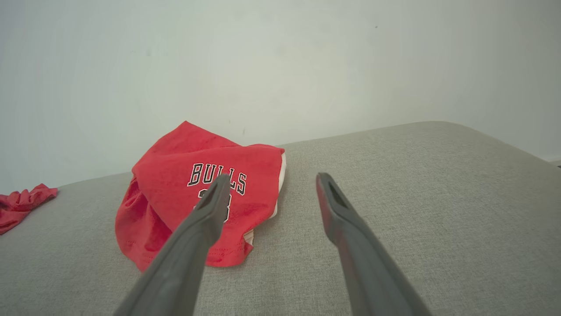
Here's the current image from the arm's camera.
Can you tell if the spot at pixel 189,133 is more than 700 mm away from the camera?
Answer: no
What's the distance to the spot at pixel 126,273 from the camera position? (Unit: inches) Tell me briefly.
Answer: The spot at pixel 126,273 lies at roughly 9.1 in from the camera.
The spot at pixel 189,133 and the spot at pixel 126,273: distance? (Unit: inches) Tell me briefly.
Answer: Straight-line distance, the spot at pixel 189,133 to the spot at pixel 126,273: 7.2 in.
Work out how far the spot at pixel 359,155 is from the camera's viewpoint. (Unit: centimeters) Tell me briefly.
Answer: In camera coordinates, the spot at pixel 359,155 has a depth of 35.6 cm.
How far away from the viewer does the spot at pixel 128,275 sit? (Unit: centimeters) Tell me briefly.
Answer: Seen from the camera, the spot at pixel 128,275 lies at a depth of 22.8 cm.
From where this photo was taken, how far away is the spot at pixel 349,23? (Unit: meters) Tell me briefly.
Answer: The depth of the spot at pixel 349,23 is 0.510 m.
